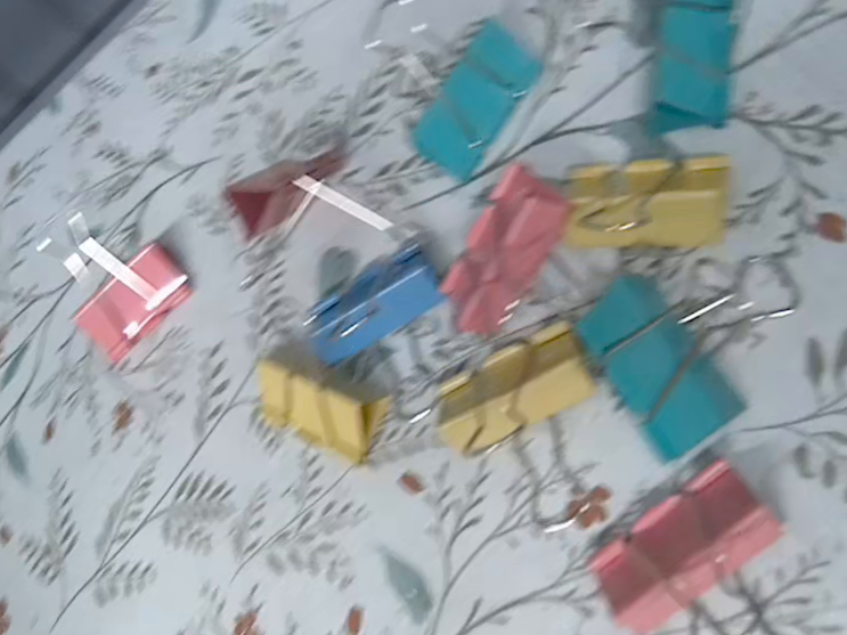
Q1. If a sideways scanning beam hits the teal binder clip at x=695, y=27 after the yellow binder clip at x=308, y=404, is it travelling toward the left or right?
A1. right

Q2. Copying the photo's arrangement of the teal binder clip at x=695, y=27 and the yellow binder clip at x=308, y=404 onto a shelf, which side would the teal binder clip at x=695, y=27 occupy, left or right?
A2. right

